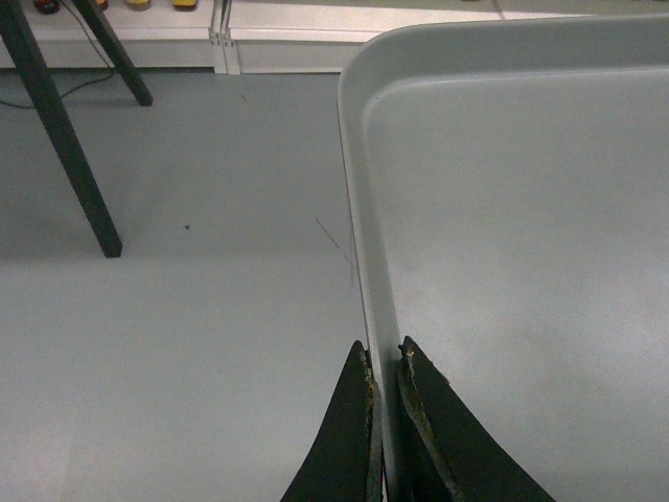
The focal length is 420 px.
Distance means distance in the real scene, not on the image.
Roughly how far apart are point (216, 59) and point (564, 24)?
1.447 metres

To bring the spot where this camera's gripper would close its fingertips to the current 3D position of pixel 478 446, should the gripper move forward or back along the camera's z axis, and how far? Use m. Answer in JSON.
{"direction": "back", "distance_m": 0.033}

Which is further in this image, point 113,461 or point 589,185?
point 113,461

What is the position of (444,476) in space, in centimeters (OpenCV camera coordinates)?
(1.7, 3.5, 6.6)

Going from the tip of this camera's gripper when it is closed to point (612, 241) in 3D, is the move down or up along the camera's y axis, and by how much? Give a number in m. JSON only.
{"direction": "up", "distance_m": 0.027}

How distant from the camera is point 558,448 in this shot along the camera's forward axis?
9.5 centimetres

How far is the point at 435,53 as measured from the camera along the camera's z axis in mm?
145

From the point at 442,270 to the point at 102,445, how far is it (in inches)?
37.86

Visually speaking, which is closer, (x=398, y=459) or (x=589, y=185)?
(x=398, y=459)

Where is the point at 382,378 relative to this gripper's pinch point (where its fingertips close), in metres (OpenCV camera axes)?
(0.000, 0.003, -0.012)

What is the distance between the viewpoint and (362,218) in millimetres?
113

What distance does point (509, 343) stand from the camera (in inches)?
4.20

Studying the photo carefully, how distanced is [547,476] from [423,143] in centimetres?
10.0

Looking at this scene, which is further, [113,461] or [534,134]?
[113,461]

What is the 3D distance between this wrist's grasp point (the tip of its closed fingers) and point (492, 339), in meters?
0.031

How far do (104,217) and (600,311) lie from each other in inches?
42.48

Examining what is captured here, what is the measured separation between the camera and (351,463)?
0.211 ft

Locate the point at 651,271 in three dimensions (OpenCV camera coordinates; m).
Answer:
(0.086, 0.004, 0.115)

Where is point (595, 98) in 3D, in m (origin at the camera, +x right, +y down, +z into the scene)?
(0.089, -0.055, 0.145)

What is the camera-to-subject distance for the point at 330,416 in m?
0.073

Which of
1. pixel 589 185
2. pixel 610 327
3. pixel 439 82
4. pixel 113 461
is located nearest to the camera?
pixel 610 327

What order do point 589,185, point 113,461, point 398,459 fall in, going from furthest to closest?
point 113,461
point 589,185
point 398,459

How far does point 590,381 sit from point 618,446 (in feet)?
0.049

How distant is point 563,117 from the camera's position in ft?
0.467

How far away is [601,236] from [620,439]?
56 mm

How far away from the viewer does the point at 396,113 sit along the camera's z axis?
14.4cm

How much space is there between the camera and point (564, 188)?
0.425ft
